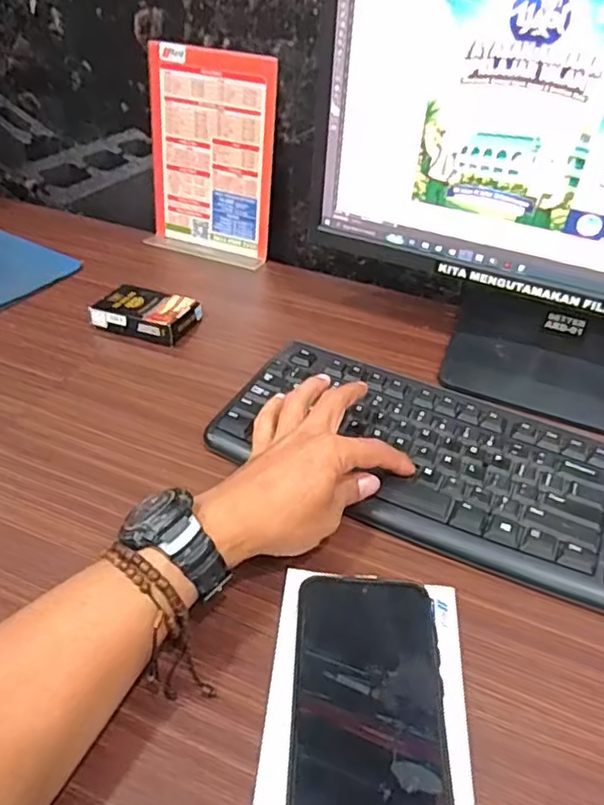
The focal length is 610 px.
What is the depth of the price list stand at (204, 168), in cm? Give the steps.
Edges: (216, 48), (206, 258)
Actual size ≈ 23.7 cm
Size in pixels = √((216 − 206)² + (258 − 48)²) = 210 px
Distance from the camera = focal length × actual size ÷ size in pixels = 610 × 23.7 ÷ 210 = 68.8 cm
